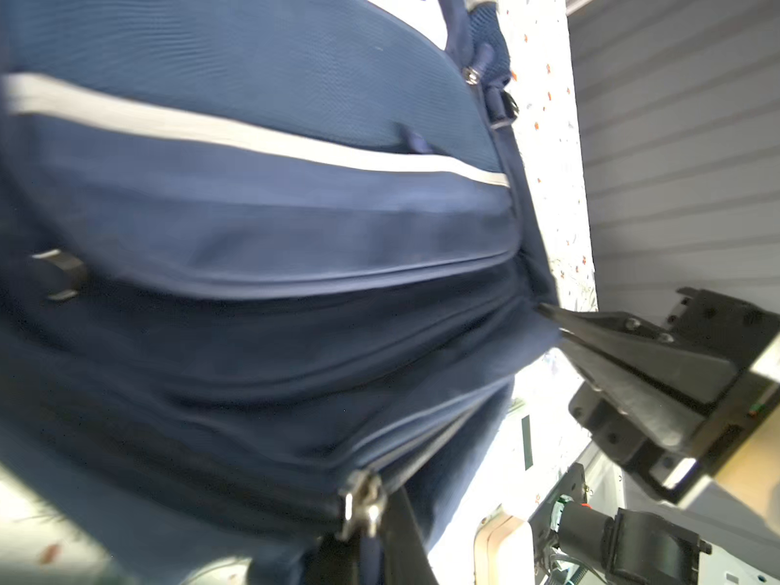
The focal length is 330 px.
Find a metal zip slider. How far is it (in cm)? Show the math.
Location: (362, 494)
Edges: (360, 530), (365, 470)
Span in pixels = √((365 − 360)² + (530 − 470)²) = 60 px
Actual span ≈ 1.3 cm
Depth = focal length × actual span / span in pixels = 330 × 1.3 / 60 = 7.2 cm
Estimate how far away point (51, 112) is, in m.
0.08
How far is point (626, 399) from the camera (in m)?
0.16
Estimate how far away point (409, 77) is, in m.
0.16
